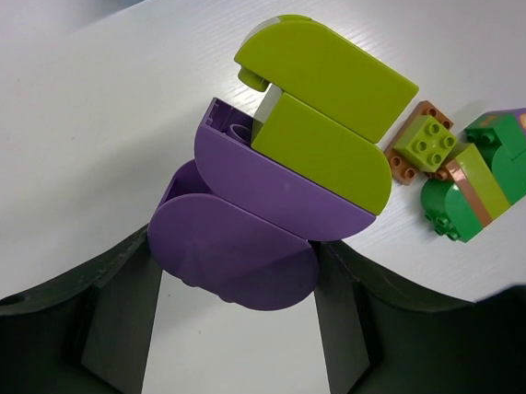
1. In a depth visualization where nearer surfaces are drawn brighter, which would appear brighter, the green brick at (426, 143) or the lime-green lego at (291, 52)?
the lime-green lego
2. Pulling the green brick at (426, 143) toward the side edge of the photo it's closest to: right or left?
right
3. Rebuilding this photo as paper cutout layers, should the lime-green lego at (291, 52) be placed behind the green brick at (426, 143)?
no
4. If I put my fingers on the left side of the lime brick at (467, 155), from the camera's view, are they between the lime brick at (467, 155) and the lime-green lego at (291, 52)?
yes
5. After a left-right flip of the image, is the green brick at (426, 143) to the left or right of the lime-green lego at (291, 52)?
left
